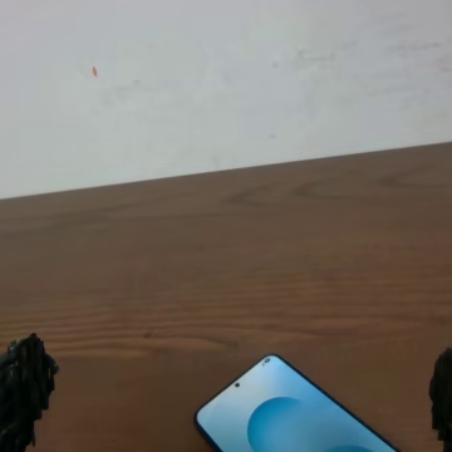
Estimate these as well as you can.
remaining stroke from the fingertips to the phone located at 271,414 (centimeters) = 10.7
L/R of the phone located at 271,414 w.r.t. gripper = right
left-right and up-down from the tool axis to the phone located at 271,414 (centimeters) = right by 2.0 / down by 14.7
